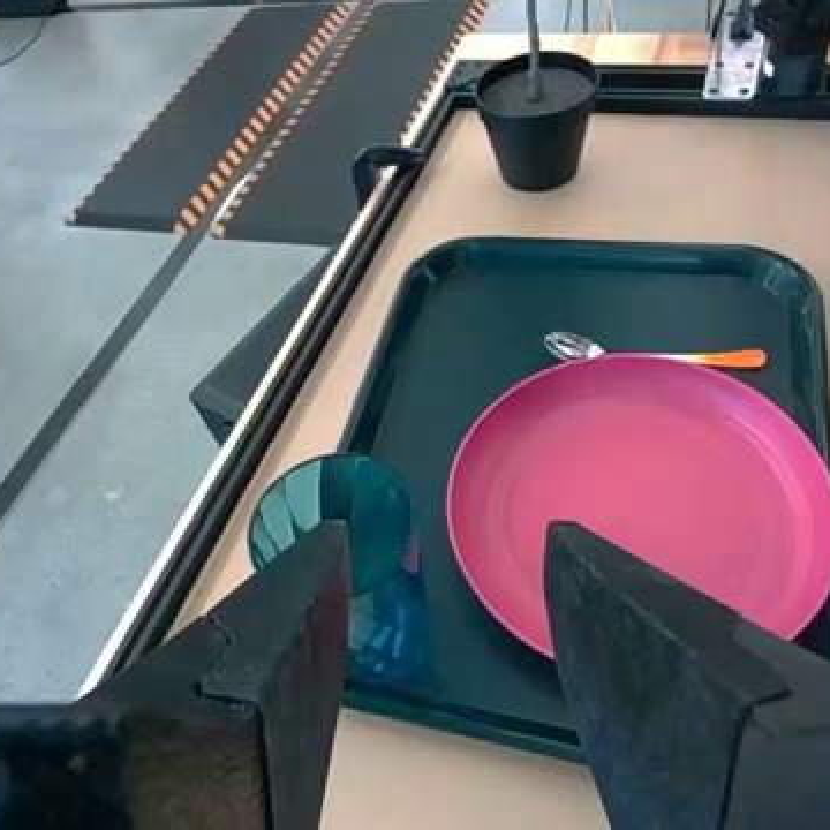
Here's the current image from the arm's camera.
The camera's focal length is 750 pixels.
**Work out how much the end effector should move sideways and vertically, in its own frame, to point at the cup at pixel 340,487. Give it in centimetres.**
left 3.4 / down 12.6

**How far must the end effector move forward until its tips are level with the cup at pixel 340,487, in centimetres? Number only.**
29.6

